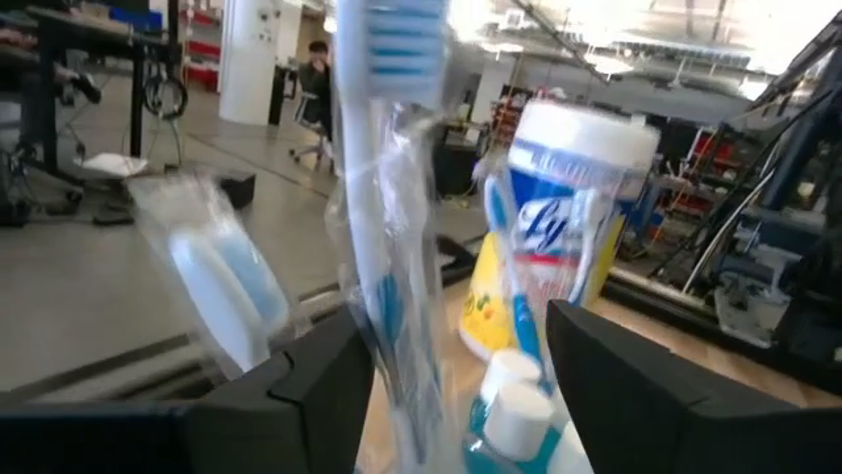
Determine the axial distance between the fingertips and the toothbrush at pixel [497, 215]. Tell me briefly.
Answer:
125 mm more.
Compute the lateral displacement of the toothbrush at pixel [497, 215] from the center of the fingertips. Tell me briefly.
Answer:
Close to 29 mm to the right.
